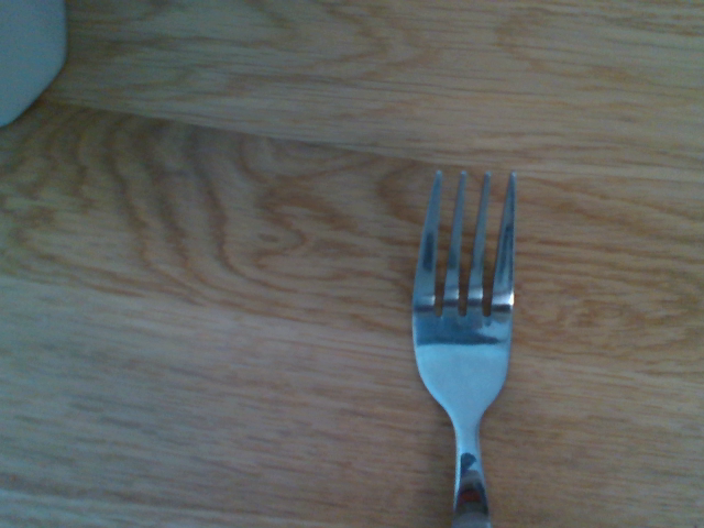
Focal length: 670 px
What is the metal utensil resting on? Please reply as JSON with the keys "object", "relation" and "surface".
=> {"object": "fork", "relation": "on", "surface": "wooden surface"}
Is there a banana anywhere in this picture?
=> No, there isn't.
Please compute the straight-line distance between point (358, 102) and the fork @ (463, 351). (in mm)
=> approximately 77 millimetres
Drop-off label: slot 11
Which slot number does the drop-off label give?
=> The drop-off label gives slot 11.
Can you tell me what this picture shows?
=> A shiny metal fork lies on a light brown wood-grain surface, with part of a pale object showing in the top left corner.
